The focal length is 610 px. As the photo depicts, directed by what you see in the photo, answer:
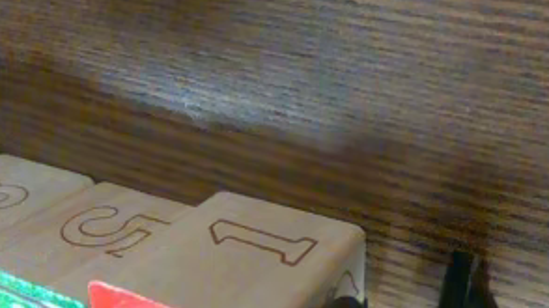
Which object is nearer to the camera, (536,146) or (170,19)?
(536,146)

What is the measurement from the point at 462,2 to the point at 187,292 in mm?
56

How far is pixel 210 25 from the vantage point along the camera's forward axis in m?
0.103

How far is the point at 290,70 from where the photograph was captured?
9.8 cm

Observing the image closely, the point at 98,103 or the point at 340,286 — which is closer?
the point at 340,286

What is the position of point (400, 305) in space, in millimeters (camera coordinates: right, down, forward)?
(22, 26, 104)

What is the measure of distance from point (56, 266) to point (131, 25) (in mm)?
42

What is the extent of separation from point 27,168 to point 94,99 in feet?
0.086

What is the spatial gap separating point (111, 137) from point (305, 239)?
0.161 feet

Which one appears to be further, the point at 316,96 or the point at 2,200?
the point at 2,200

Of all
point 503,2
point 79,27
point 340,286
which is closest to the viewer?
point 503,2

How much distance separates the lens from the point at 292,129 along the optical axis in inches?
4.02

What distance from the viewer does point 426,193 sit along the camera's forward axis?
9.3 centimetres

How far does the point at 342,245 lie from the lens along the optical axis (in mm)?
98

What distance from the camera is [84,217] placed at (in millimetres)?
119

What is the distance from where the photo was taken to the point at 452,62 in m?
0.082

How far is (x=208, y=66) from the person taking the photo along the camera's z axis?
107 mm

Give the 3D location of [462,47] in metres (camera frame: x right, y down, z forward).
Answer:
(0.026, -0.015, 0.081)

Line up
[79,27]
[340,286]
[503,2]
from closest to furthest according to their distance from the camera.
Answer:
[503,2] < [340,286] < [79,27]

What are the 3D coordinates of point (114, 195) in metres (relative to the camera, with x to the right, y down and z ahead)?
(-0.031, 0.008, 0.127)

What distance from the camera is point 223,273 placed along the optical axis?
0.306ft

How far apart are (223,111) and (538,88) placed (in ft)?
0.178
